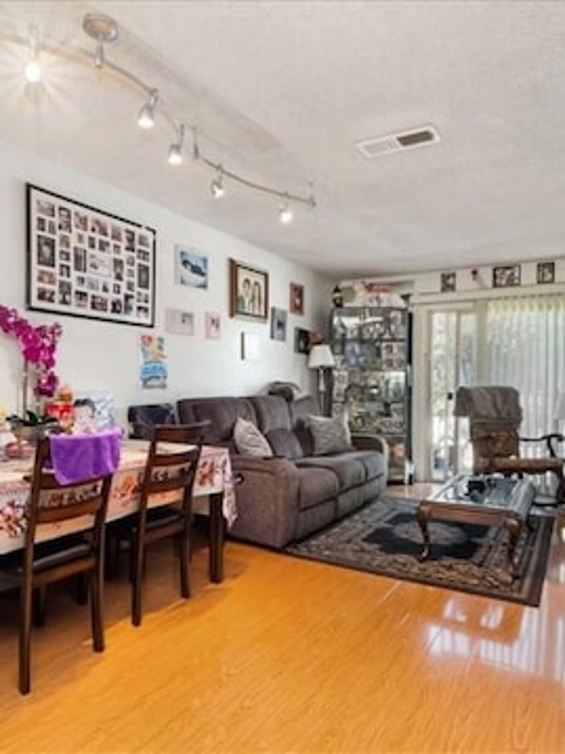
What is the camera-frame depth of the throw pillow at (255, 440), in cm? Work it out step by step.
Edges: (238, 417), (263, 458)
Physical size across the line of sight ≈ 35.2 cm
Apparent size = √((263 - 238)² + (458 - 417)²) = 48 px
Focal length ≈ 540 px
Depth = focal length × physical size / apparent size = 540 × 35.2 / 48 = 396.0 cm
